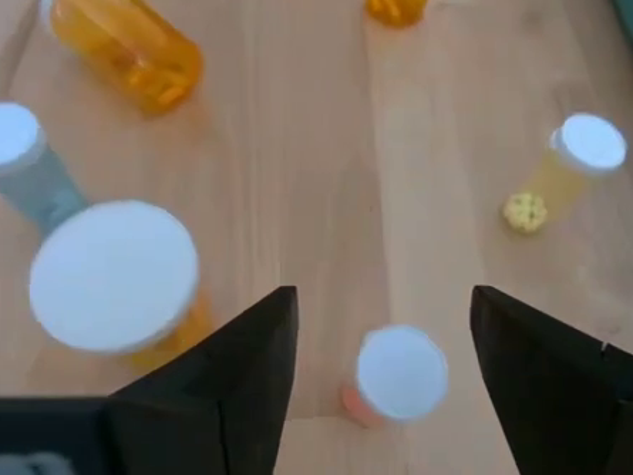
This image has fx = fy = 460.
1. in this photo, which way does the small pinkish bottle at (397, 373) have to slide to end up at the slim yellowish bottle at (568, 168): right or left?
Right.
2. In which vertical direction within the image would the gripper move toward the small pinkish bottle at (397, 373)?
Down.
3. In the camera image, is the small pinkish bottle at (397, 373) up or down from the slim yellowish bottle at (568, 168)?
Down.
